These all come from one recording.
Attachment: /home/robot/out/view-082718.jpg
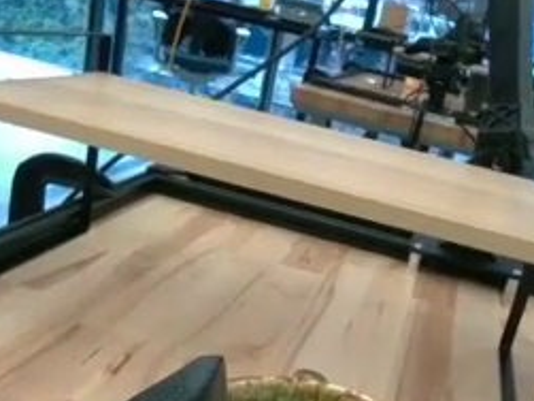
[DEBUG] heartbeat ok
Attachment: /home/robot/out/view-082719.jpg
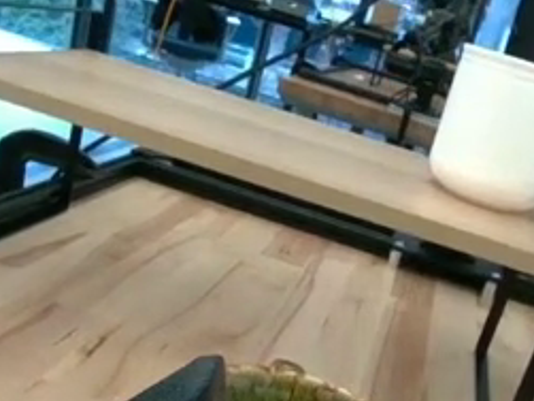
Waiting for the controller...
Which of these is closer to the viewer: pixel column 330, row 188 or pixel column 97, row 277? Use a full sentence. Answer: Comparing how far pixel column 330, row 188 and pixel column 97, row 277 are from the camera, the nearer is pixel column 330, row 188.
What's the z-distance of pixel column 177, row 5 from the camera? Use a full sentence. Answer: The range from the camera to pixel column 177, row 5 is 3614mm.
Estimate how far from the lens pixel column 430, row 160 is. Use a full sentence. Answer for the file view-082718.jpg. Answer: The depth of pixel column 430, row 160 is 534mm.
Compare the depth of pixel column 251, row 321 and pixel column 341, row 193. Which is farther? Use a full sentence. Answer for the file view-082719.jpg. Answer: Of pixel column 251, row 321 and pixel column 341, row 193, the one sitting further away is pixel column 251, row 321.
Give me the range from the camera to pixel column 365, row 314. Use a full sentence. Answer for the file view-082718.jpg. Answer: The scene depth at pixel column 365, row 314 is 593mm.
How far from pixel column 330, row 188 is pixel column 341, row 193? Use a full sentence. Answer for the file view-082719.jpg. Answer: A string stretched from pixel column 341, row 193 to pixel column 330, row 188 would measure 6mm.
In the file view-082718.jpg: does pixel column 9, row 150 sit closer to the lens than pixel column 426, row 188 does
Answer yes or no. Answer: No.
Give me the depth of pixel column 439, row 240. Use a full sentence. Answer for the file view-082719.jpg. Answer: The depth of pixel column 439, row 240 is 370mm.
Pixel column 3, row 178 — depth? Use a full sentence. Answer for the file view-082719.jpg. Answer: Pixel column 3, row 178 lies at roughly 686mm from the camera.
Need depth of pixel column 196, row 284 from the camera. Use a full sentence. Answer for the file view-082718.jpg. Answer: Looking through the camera, pixel column 196, row 284 is about 590mm away.
